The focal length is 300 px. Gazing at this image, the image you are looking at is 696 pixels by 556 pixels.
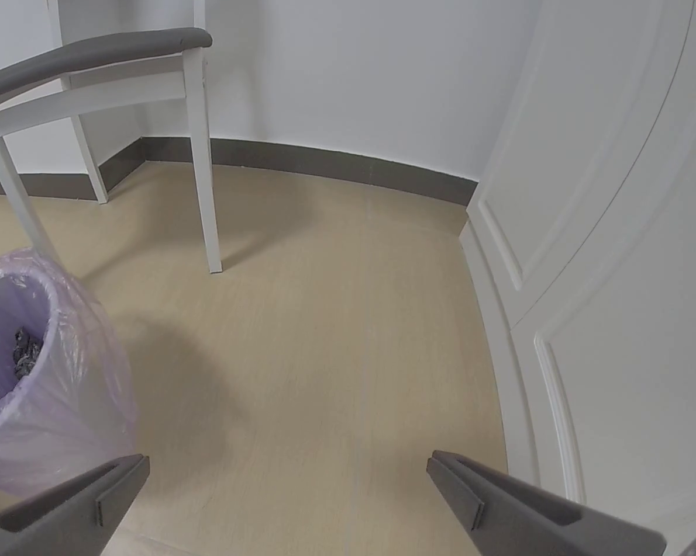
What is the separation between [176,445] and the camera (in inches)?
13.47

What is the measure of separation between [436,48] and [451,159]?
325 mm

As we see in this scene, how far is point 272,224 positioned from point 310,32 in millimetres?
531

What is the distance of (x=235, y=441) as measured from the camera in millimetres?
372

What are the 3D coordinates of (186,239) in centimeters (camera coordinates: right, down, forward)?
(-37.6, -9.9, 65.0)

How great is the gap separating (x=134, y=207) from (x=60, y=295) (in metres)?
0.625

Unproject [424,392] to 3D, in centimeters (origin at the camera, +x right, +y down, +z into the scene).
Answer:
(13.6, 19.2, 49.8)

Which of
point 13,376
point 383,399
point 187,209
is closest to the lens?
point 13,376

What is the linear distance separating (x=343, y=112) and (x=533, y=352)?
76.6cm

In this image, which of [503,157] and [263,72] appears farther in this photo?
[263,72]

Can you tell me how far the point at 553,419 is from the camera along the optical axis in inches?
13.90

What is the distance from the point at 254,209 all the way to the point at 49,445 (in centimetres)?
70.7

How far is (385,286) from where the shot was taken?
665 millimetres

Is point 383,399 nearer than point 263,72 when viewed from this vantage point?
Yes

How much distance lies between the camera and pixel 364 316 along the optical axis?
0.590m

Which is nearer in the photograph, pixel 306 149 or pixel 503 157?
pixel 503 157

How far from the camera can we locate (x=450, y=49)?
2.298 feet

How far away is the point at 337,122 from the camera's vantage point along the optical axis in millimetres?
859

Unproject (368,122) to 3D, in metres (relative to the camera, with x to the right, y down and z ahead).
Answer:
(0.071, -0.452, 0.854)

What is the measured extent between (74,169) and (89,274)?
0.392m

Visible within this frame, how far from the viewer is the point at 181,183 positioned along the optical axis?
0.827 metres

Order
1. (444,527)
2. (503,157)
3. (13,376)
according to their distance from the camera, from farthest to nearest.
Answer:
(503,157)
(444,527)
(13,376)

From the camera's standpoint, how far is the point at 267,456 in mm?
369
